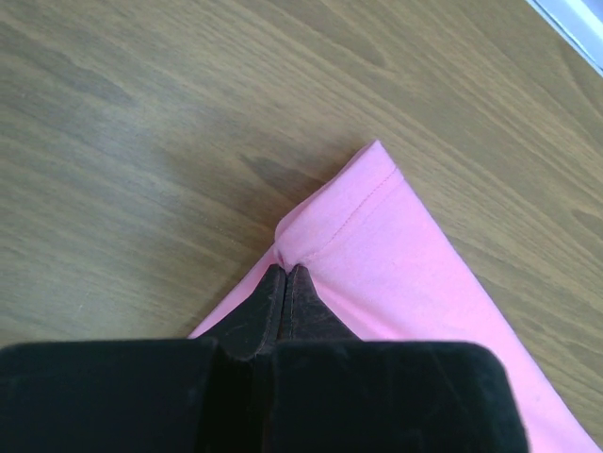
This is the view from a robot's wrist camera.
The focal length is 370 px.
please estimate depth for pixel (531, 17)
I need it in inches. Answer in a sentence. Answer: The distance from the camera to pixel (531, 17) is 7.5 inches.
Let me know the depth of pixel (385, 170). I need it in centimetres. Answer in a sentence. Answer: The camera is separated from pixel (385, 170) by 17.9 centimetres.
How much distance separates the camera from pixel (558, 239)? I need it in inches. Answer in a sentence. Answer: Pixel (558, 239) has a depth from the camera of 8.6 inches.
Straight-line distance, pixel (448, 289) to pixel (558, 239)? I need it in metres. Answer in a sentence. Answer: Going straight from pixel (448, 289) to pixel (558, 239) covers 0.081 metres.
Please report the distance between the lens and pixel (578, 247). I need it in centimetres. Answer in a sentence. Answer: From the viewpoint of this photo, pixel (578, 247) is 22.5 centimetres away.
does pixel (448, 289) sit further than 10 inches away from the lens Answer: Nope.
